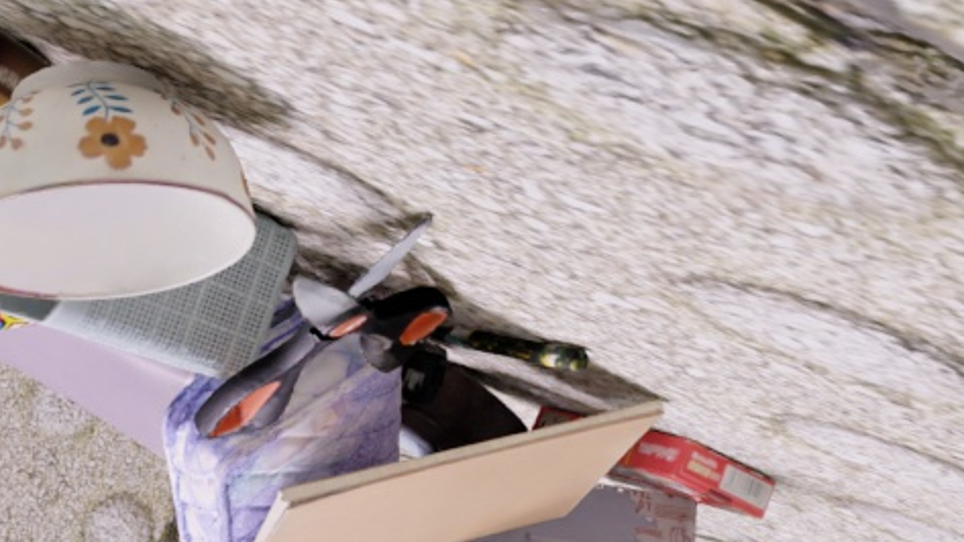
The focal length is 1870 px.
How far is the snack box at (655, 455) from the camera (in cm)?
114.7
